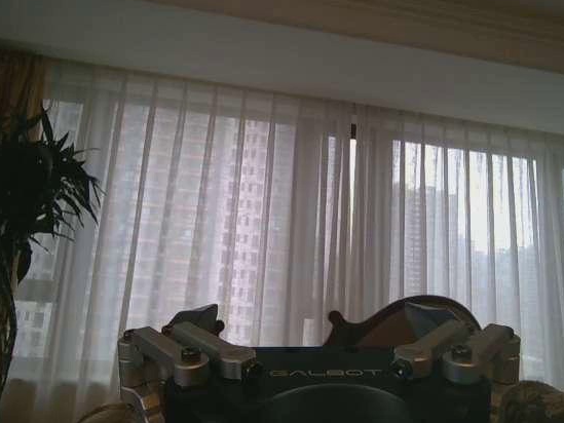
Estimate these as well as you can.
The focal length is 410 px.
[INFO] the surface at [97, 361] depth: 228 cm.
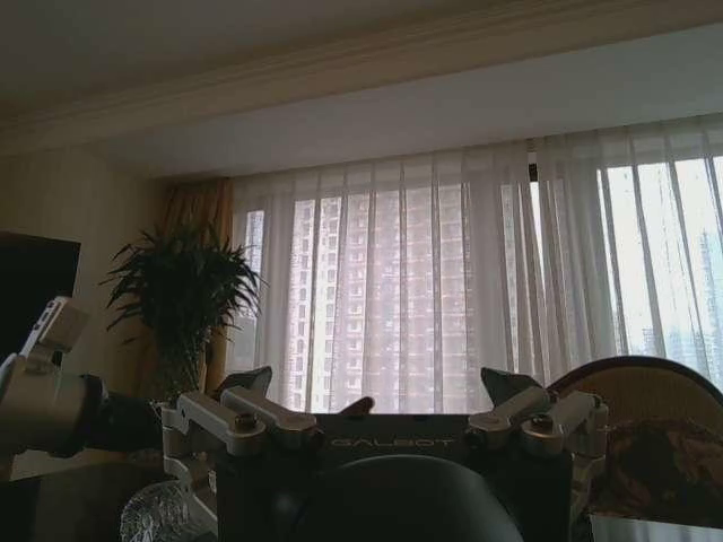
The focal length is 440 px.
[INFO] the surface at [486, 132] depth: 241 cm.
